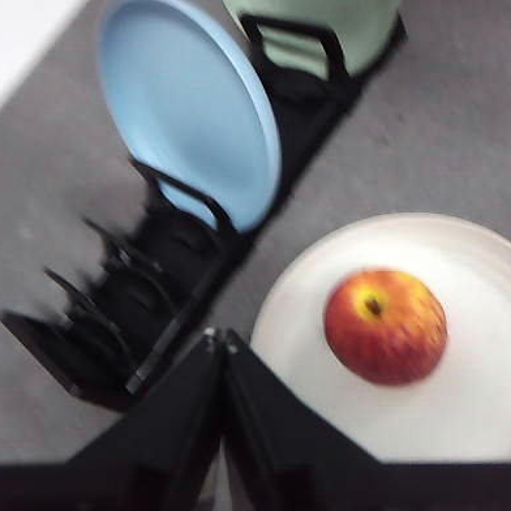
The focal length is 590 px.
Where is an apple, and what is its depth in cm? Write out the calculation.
Position in the image: (386, 334)
Edge pixels: (325, 327), (446, 327)
Size in pixels = 446 − 325 = 121 px
True size ≈ 7.1 cm
Depth = focal length × true size ÷ size in pixels = 590 × 7.1 ÷ 121 = 34.6 cm
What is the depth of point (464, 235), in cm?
40.2
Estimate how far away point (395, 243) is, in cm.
42.6
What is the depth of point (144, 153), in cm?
52.5
